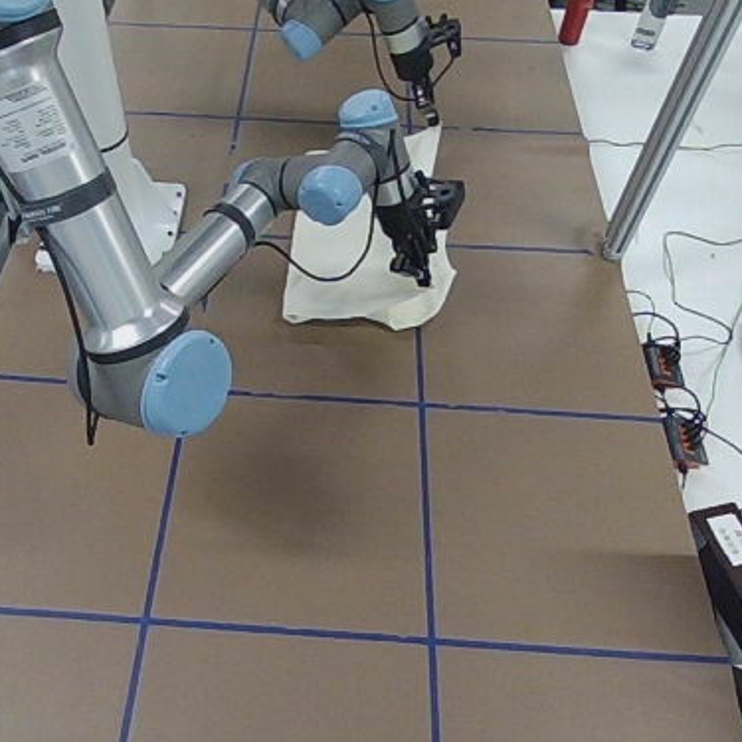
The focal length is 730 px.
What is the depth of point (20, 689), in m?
0.971
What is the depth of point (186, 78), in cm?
180.8
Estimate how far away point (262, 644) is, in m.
1.005
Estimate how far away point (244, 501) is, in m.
1.129
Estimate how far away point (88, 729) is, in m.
0.941
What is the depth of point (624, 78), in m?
2.010
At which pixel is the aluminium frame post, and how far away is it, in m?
(685, 115), 1.164 m
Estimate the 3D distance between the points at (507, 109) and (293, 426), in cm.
105.3
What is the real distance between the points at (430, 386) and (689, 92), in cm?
60.5
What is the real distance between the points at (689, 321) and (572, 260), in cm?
28.5
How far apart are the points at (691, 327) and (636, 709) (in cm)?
85.3
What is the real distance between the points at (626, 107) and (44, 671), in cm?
193.3
